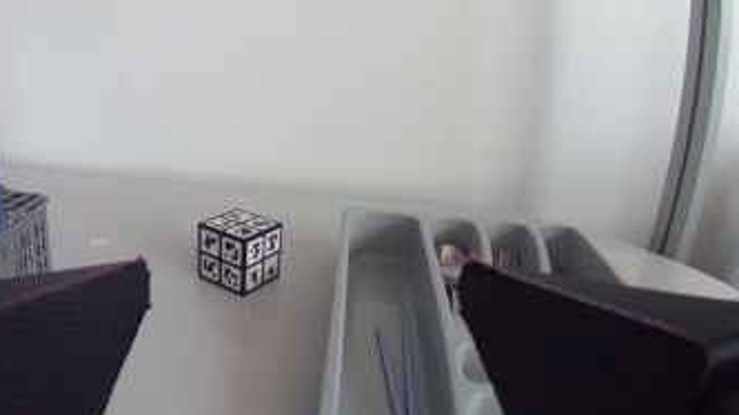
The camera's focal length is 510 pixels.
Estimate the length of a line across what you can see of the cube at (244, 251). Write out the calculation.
True span ≈ 8.4 cm
Edges: (198, 251), (282, 251)
Span in the image = 282 − 198 = 84 px
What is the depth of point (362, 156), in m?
0.821
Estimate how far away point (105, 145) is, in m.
0.819
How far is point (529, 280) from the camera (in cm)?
7.6
